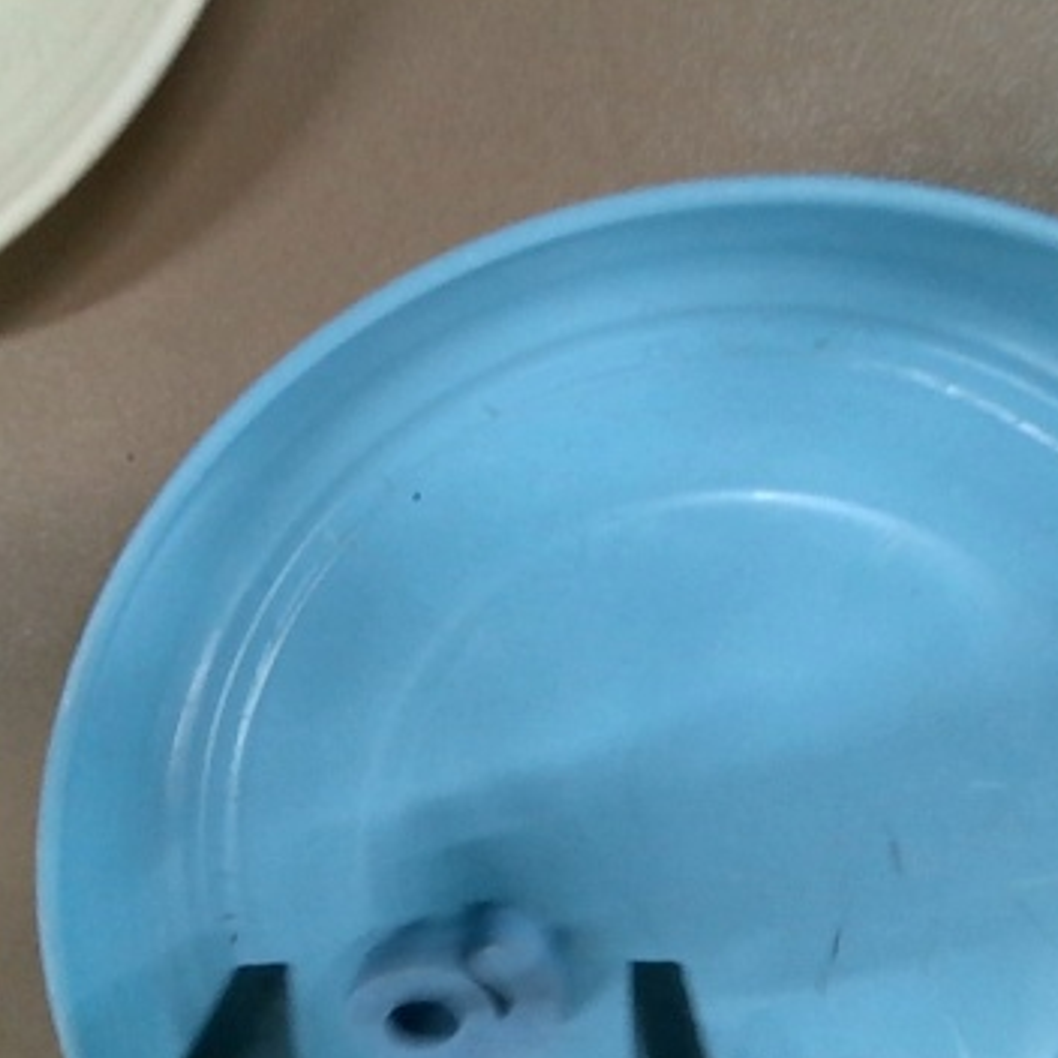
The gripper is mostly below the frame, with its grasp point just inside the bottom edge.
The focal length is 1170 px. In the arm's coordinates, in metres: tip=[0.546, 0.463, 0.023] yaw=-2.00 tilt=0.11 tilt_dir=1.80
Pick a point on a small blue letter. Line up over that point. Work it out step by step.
Small blue letter: pixel (458, 984)
Where the gripper would land: (458, 1010)
Error right in the picture ≈ 0.001 m
Error up in the picture ≈ 0.004 m
Picture right, in the arm's axes = (cos(yaw), sin(yaw)) = (cos(-2.00), sin(-2.00)) = (-0.416, -0.909)
Picture up, in the arm's axes = (-sin(yaw), cos(yaw)) = (0.909, -0.416)
Move = error right × picture right + error up × picture up = 0.001 × (-0.416, -0.909) + 0.004 × (0.909, -0.416) = (0.003, -0.003) m
New position = tip + move = (0.546, 0.463) + (0.003, -0.003) = (0.549, 0.460) m
Distance to move = √(0.003² + (-0.003)²) = 0.004 m
Lined up before the move (within 0.02 m)? 0.004 < 0.02, so yes
